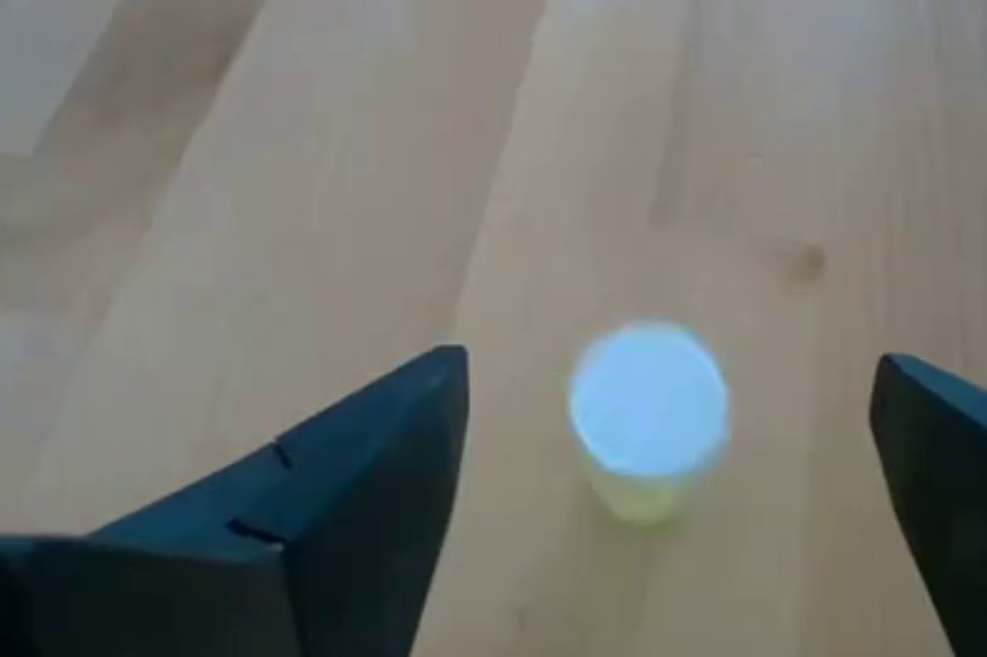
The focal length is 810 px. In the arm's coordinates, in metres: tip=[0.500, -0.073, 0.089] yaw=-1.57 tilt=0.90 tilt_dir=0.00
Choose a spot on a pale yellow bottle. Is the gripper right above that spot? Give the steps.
Pale yellow bottle: at (650, 395)
Going straight down, the gripper lands at: (662, 455)
Error right in the picture ≈ -0.002 m
Error up in the picture ≈ 0.010 m
Picture right, in the arm's axes = (cos(yaw), sin(yaw)) = (cos(-1.57), sin(-1.57)) = (0.001, -1.000)
Picture up, in the arm's axes = (-sin(yaw), cos(yaw)) = (1.000, 0.001)
Move = error right · picture right + error up · picture up = -0.002 · (0.001, -1.000) + 0.010 · (1.000, 0.001) = (0.010, 0.002) m
Target = tip + move = (0.500, -0.073) + (0.010, 0.002) = (0.510, -0.071) m
Length of the move = √(0.010² + 0.002²) = 0.010 m
Lined up (within 0.02 m)? 0.010 < 0.02, so yes
